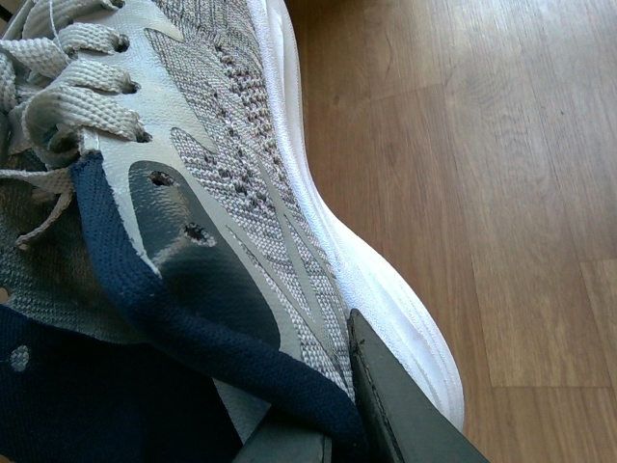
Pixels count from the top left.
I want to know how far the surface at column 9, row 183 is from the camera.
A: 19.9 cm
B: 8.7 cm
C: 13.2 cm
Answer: B
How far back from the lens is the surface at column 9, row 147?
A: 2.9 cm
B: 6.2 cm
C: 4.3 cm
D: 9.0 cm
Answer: D
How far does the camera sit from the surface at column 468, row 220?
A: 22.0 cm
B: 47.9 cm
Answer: B
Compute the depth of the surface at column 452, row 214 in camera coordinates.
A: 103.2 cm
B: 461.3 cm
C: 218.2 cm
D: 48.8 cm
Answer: D
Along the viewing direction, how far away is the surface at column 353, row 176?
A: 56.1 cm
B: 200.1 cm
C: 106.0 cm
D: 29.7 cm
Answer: A
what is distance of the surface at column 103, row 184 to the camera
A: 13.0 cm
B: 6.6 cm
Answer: B
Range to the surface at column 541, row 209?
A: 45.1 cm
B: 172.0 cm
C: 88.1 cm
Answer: A
